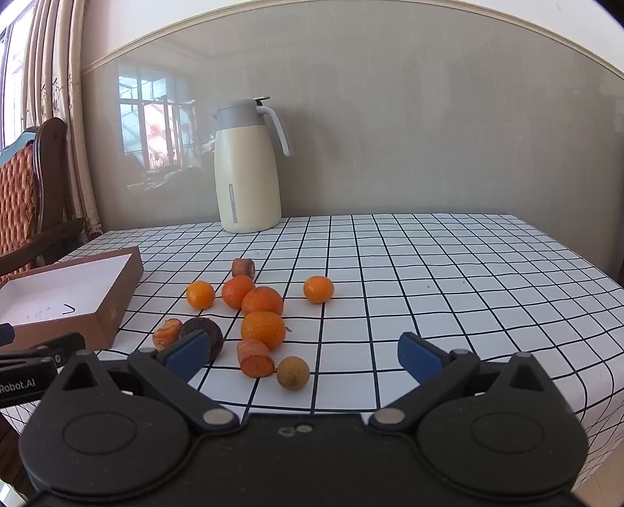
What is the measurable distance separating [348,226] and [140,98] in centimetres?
65.5

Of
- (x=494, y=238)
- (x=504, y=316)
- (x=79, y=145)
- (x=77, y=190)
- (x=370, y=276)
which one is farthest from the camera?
(x=77, y=190)

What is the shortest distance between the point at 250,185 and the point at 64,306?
401mm

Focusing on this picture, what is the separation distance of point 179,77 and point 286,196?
0.429 metres

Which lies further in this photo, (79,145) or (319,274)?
(79,145)

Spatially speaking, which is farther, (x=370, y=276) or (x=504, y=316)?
(x=370, y=276)

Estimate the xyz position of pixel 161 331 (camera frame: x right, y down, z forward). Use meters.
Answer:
(-0.137, 0.063, 0.250)

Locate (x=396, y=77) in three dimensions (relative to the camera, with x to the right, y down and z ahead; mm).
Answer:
(206, -422, 536)

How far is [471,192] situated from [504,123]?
208 mm

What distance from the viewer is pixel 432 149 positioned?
59.1 cm

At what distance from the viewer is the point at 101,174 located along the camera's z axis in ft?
2.298

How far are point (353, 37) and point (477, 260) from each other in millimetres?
545

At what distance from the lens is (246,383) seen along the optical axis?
0.712 feet

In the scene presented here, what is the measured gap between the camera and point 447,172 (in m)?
0.607

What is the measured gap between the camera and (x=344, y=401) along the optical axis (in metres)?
0.193

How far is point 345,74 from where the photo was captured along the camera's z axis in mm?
548

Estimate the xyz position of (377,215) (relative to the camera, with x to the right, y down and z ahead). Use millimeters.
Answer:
(160, -109, 628)

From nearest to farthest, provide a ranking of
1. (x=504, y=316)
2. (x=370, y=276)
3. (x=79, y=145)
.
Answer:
(x=504, y=316) → (x=370, y=276) → (x=79, y=145)

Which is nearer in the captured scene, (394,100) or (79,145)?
(394,100)

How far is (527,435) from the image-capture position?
0.040 m

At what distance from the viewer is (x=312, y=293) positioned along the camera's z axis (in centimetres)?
31.3

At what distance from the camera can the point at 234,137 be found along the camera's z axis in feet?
1.673

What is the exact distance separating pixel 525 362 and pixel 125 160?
2.965 feet
